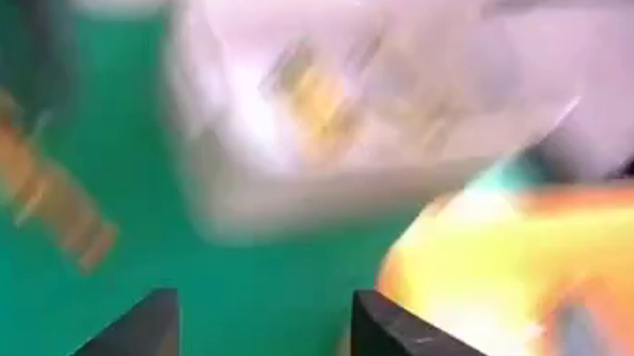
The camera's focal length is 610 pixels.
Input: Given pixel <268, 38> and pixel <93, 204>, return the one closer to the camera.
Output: pixel <93, 204>
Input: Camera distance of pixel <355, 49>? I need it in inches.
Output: Somewhere near 17.2in.
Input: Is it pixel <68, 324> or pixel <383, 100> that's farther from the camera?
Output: Pixel <383, 100> sits farther back.
